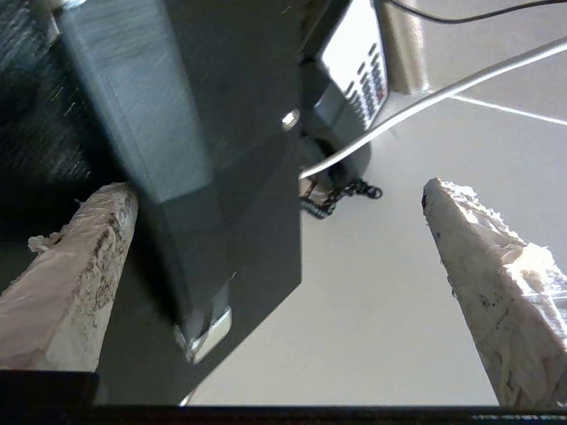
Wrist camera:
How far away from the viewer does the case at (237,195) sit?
The case at (237,195) sits about 157 mm away.
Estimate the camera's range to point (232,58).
128 mm from the camera.
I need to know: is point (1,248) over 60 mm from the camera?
yes
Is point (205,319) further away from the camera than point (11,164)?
yes
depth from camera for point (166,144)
Roughly 116 mm.
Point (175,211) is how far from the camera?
The depth is 129 mm.
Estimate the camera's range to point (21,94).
About 94 mm from the camera.
